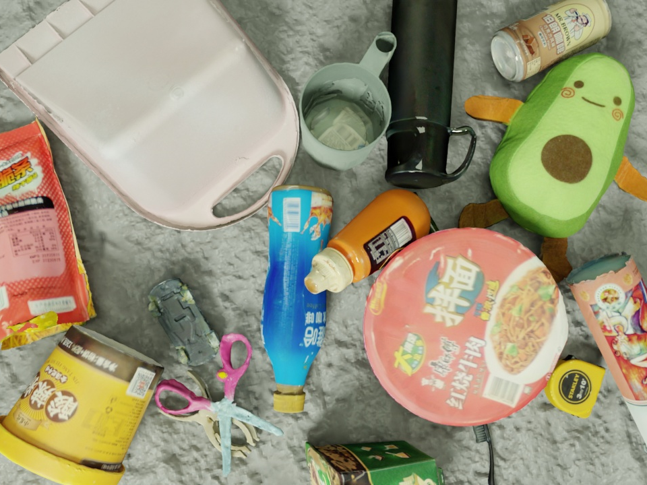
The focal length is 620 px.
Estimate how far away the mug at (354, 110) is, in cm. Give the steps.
Edge pixels: (375, 36), (366, 158)
Real span ≈ 12.0 cm
Apparent span = √((375 - 366)² + (158 - 36)²) = 122 px
Depth = focal length · real span / apparent span = 620 · 12.0 / 122 = 61.0 cm
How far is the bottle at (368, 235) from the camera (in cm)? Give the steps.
Edge pixels: (305, 286), (423, 201)
Real span ≈ 14.0 cm
Apparent span = √((423 - 305)² + (286 - 201)²) = 145 px
Depth = focal length · real span / apparent span = 620 · 14.0 / 145 = 59.9 cm
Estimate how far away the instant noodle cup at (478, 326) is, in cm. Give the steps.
Edge pixels: (363, 326), (568, 326)
Real span ≈ 20.3 cm
Apparent span = 568 - 363 = 205 px
Depth = focal length · real span / apparent span = 620 · 20.3 / 205 = 61.4 cm
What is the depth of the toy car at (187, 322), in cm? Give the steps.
Edge pixels: (159, 283), (206, 362)
Real span ≈ 9.1 cm
Apparent span = √((206 - 159)² + (362 - 283)²) = 92 px
Depth = focal length · real span / apparent span = 620 · 9.1 / 92 = 61.3 cm
